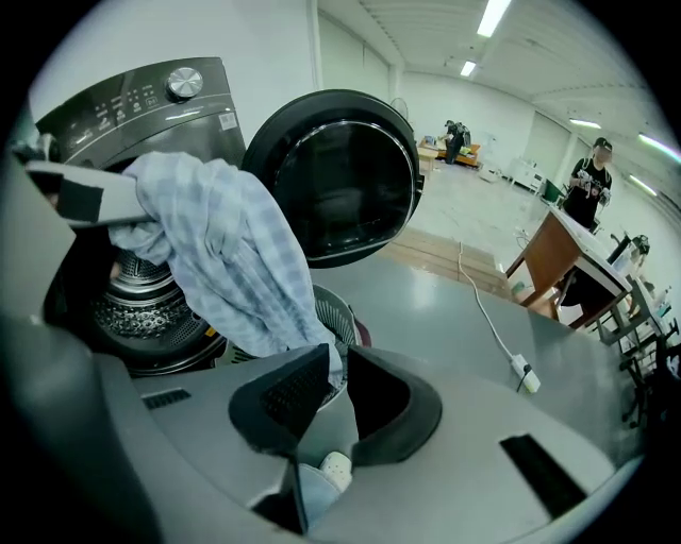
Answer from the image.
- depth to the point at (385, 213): 16.4 inches
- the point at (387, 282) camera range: 29.2 inches
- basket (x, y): (334, 313)
